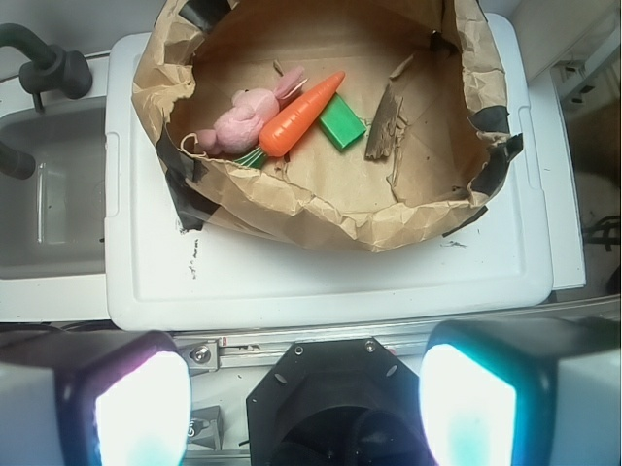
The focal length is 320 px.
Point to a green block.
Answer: (342,125)
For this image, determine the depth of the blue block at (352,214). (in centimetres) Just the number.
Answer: not found
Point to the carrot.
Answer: (301,115)
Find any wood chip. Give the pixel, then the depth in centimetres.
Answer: (385,125), 28.3 cm
